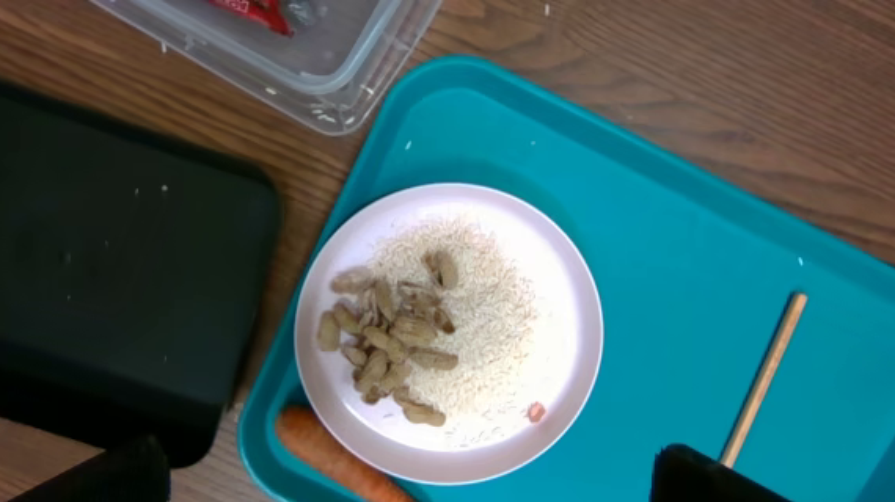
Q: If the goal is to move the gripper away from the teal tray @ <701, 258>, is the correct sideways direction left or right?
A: left
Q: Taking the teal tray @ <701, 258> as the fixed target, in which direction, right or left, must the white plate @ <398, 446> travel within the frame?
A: right
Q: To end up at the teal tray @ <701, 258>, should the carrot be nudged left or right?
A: right
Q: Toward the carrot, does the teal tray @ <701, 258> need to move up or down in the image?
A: down
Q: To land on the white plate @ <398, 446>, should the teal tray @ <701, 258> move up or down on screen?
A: down
